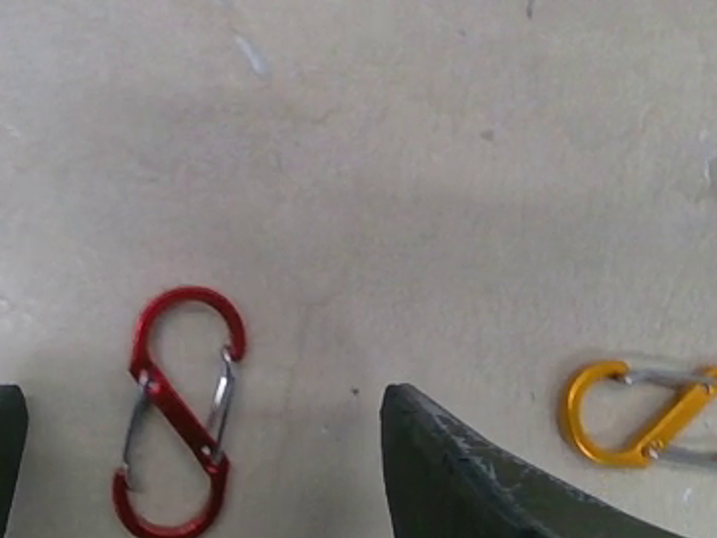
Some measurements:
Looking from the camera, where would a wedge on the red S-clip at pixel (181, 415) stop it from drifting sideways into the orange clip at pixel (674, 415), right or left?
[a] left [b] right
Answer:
[b]
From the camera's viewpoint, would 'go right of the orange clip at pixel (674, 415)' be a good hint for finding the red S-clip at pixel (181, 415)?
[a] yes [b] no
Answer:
[b]
